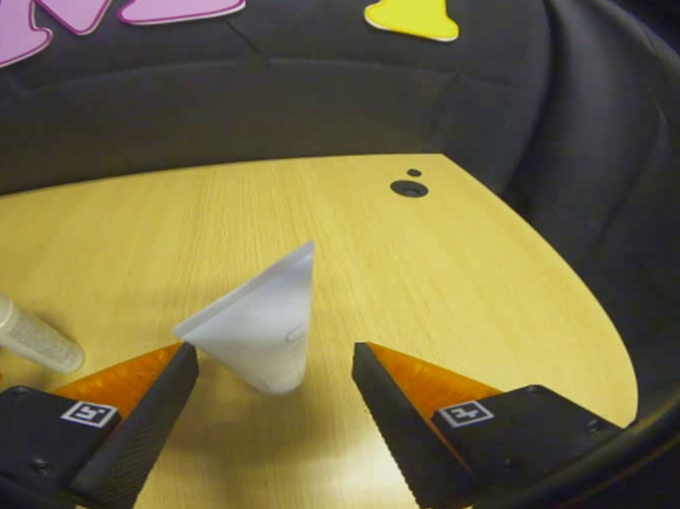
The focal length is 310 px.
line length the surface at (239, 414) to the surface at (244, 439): 2 centimeters
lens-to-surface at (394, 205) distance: 37 centimeters
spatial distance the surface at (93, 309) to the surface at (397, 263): 29 centimeters
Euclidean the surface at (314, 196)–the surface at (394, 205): 10 centimeters
